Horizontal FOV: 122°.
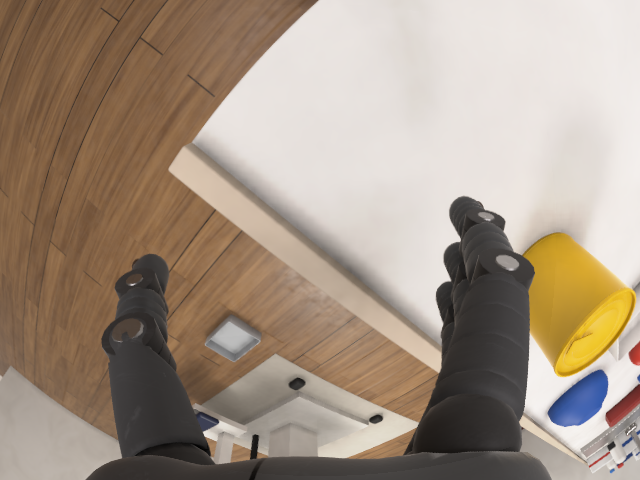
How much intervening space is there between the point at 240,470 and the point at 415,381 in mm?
2070

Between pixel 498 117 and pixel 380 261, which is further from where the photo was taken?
pixel 380 261

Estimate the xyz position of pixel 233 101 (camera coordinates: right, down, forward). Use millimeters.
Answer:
(-52, -83, 161)

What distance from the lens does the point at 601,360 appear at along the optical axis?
0.339m

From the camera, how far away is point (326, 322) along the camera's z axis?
1476 millimetres

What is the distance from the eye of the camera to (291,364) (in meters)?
1.626

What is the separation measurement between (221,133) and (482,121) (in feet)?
0.553

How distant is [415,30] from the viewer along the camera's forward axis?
14.2 cm

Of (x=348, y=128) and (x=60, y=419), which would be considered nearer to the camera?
(x=348, y=128)

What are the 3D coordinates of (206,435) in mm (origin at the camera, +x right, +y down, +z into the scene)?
(-774, 1333, 1648)

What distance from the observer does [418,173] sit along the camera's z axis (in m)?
0.186

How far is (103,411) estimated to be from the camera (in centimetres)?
210.2

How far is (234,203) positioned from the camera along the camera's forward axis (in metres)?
0.177

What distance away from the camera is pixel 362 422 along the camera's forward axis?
194.3 cm

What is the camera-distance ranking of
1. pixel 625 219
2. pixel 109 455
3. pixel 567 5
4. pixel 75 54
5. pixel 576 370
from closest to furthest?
pixel 567 5 < pixel 576 370 < pixel 625 219 < pixel 75 54 < pixel 109 455

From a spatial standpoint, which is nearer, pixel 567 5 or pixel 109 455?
pixel 567 5

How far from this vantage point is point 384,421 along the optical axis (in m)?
2.026

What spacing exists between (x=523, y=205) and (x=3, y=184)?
7.145 feet

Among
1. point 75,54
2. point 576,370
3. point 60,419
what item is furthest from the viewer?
point 60,419

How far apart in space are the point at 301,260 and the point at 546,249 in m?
0.201

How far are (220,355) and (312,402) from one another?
0.678 metres

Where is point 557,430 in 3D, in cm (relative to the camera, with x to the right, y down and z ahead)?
(61.3, 49.2, 49.0)

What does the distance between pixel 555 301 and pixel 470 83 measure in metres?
0.165
